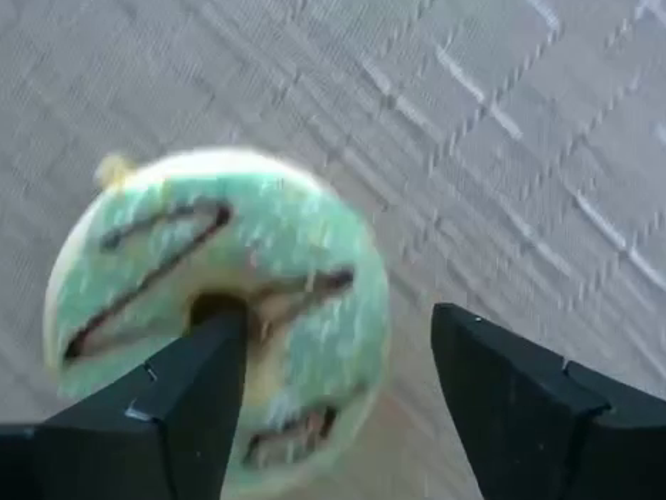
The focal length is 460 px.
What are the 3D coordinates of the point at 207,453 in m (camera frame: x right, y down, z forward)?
(-0.020, 0.033, 0.073)

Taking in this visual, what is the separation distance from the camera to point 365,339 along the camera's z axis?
100 millimetres

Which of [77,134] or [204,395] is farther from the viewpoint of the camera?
[77,134]

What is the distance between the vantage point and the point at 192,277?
10.0 cm

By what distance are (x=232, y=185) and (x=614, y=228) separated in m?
0.102

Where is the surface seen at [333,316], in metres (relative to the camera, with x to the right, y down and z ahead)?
(0.000, 0.014, 0.098)

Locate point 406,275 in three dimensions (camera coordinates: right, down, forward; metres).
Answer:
(0.020, 0.007, 0.128)

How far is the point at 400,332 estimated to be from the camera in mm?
129

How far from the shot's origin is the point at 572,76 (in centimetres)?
12.7

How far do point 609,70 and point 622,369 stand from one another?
0.265 ft

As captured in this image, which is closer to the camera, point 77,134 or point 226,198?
point 226,198

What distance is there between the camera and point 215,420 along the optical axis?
77 millimetres

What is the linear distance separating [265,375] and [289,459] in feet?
0.062

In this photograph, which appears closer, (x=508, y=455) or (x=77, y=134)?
(x=508, y=455)

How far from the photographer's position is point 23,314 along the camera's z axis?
0.126 m

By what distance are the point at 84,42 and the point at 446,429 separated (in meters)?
0.147

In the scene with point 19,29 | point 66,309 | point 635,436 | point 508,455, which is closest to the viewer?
point 635,436

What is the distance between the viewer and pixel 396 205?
127mm

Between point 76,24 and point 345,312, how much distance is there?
10.8 centimetres

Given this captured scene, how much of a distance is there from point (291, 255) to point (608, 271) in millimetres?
89

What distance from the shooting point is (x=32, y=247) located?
0.411 feet

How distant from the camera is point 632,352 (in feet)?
0.429

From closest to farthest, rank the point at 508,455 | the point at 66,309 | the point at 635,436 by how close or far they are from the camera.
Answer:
the point at 635,436, the point at 508,455, the point at 66,309
